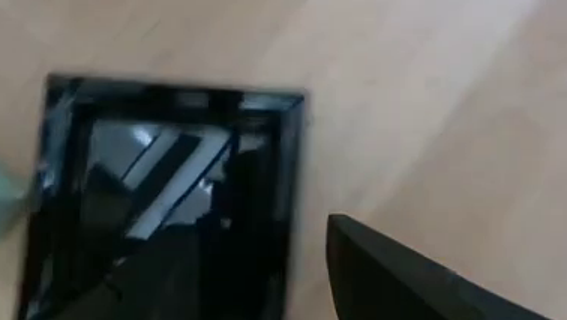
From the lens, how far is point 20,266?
12.0cm

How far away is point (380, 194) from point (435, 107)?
0.03 metres

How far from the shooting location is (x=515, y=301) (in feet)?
0.41

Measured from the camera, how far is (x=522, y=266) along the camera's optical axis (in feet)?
0.41

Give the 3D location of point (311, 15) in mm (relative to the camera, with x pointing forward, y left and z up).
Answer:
(127, -7, 37)

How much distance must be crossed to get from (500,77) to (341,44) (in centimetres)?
4.0

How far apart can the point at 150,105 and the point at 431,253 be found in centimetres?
7.8

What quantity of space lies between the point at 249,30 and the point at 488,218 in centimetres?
7.5

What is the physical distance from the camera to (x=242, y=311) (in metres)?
0.12

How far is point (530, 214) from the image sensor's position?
126mm

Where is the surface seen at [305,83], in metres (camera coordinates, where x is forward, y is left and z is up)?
(0.126, -0.005, 0.020)

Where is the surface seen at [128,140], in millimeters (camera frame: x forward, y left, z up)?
(119, 39, 5)

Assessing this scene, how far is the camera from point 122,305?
65mm

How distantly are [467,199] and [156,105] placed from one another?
8.0cm

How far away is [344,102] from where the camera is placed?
0.414ft

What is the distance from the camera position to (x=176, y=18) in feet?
0.41

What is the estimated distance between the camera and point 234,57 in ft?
0.41

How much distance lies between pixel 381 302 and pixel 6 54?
114 millimetres
